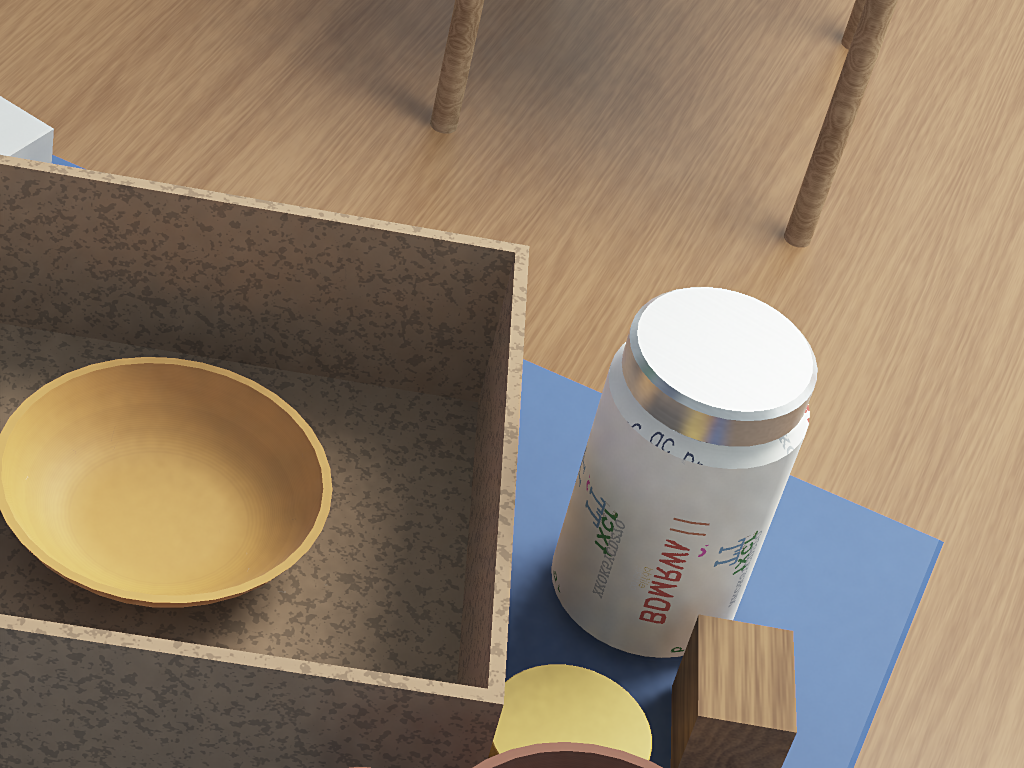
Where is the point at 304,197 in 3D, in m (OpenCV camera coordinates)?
(-0.202, -0.181, 2.231)

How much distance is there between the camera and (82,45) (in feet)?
7.674

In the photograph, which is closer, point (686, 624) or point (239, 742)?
point (239, 742)

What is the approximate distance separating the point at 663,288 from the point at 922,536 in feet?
4.644

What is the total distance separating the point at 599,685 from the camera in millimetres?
699

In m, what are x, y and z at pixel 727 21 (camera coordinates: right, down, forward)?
(0.244, -0.410, 2.595)

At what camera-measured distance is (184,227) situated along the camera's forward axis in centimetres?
77.8

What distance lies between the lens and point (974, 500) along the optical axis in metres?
2.099

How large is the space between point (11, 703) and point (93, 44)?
1776 mm

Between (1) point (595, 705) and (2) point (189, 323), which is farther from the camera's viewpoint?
(2) point (189, 323)

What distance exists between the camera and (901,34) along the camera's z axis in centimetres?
264.4

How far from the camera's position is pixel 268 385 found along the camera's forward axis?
2.672 ft

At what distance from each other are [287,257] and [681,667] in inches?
7.63

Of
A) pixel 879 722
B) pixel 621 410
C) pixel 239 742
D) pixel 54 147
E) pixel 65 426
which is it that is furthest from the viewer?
pixel 54 147

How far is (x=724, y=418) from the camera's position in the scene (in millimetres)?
681

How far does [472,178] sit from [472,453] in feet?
4.957

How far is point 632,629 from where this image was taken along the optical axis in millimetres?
744

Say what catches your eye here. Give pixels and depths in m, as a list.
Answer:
- bowl (162, 481): 0.766 m
- jar (683, 468): 0.693 m
